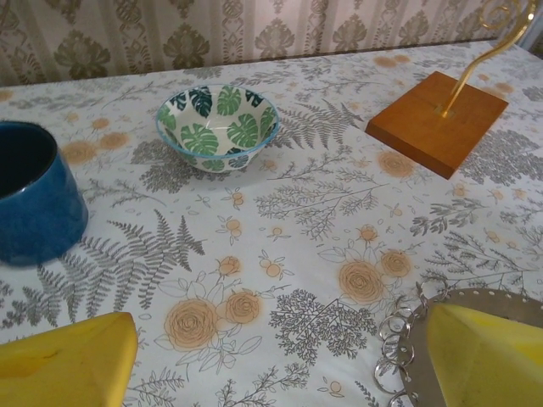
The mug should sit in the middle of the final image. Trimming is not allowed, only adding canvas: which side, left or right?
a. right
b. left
b
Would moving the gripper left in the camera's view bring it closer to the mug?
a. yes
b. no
a
